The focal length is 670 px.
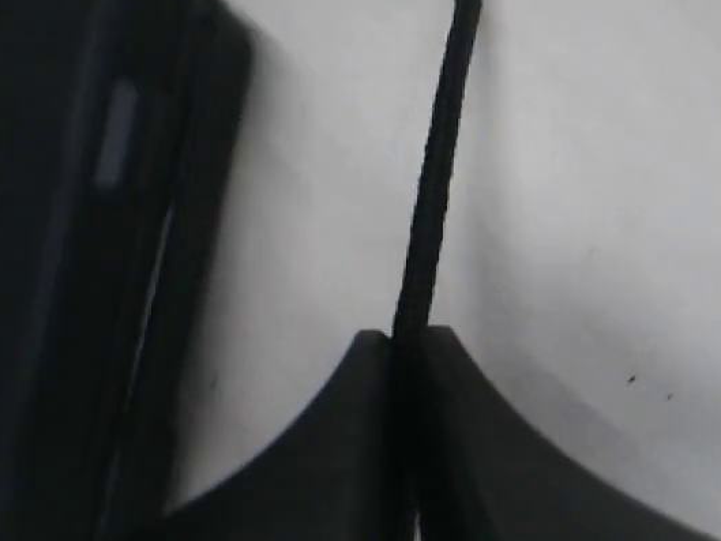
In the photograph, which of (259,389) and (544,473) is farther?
(259,389)

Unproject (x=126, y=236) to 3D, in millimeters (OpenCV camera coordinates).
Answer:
(-50, -7, 145)

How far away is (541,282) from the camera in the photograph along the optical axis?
6.64 inches

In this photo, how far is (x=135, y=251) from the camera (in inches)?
5.83

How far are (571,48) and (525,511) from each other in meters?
0.138

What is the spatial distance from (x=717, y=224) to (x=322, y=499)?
13.1 centimetres

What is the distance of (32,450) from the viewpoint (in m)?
0.138

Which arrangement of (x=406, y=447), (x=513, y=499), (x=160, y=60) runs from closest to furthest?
(x=513, y=499)
(x=406, y=447)
(x=160, y=60)

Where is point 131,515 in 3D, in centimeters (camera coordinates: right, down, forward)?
(-5.8, 6.2, 17.8)

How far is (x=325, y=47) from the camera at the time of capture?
0.188 m

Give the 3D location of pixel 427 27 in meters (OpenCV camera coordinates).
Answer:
(0.018, -0.067, 0.180)

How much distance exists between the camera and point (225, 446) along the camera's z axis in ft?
0.630

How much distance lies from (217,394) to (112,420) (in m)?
0.040

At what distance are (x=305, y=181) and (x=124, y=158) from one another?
0.058m

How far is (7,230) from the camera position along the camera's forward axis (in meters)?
0.140

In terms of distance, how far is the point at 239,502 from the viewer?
66 millimetres

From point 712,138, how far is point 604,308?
4.8cm

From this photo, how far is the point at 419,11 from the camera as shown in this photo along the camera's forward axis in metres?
0.181

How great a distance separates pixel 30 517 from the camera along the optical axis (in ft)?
0.464

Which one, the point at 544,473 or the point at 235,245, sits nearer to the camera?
the point at 544,473

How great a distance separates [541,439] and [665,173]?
106 mm

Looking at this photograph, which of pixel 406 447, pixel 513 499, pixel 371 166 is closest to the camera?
pixel 513 499

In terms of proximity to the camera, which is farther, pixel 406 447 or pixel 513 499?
pixel 406 447
